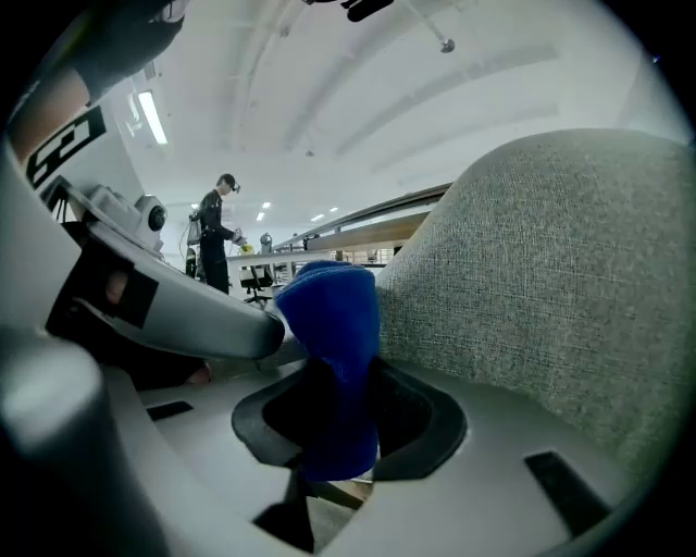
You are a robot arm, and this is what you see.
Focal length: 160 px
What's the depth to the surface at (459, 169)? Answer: Its depth is about 158.0 in.
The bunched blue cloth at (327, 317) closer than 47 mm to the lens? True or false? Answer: false
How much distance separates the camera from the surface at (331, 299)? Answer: Depth: 3.6 in.
